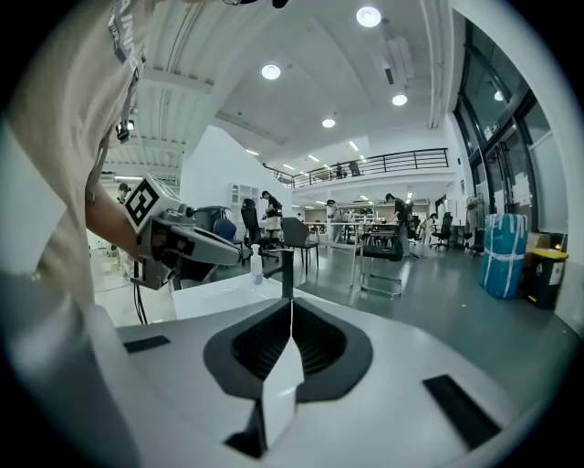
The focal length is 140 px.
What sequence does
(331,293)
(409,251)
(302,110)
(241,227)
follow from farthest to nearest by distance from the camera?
(302,110) > (241,227) > (409,251) > (331,293)

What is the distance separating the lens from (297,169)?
9789 mm

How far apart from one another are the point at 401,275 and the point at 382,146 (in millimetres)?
6020

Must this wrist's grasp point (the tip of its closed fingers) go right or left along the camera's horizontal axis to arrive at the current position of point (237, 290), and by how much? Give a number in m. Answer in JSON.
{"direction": "left", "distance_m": 0.216}

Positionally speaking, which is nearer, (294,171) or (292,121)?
(292,121)

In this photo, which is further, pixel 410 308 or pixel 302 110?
pixel 302 110

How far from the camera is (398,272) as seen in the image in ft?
5.970

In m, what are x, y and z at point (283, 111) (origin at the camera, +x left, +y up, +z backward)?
(0.378, 5.399, -5.084)

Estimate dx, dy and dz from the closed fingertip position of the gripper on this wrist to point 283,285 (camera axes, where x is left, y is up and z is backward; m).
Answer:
(0.023, -0.145, -0.361)

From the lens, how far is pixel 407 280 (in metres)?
1.522

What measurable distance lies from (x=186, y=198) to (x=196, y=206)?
0.298 m

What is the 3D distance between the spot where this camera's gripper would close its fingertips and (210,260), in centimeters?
13.5

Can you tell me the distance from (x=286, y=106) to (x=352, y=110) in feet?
9.465

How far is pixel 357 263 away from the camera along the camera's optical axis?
2.464 metres

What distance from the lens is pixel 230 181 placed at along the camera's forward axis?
3.672m

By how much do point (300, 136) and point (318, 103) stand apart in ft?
7.773

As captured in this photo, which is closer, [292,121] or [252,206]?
[252,206]

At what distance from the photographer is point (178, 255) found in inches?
7.45

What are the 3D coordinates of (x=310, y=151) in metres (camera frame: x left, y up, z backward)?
(-1.185, 4.902, -7.831)

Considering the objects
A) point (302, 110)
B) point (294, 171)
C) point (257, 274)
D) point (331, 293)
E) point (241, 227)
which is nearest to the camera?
point (257, 274)

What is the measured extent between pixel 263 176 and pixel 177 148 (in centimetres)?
281.2

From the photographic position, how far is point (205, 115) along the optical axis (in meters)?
1.568

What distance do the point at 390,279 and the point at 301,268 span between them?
4.535 ft

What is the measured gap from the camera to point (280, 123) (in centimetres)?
595.7

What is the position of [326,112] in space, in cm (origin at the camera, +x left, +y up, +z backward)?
(-154.6, 524.0, -495.3)

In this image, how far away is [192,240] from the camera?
0.170 meters

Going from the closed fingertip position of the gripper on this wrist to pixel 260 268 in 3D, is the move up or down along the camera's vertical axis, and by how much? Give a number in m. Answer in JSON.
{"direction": "down", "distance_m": 0.116}
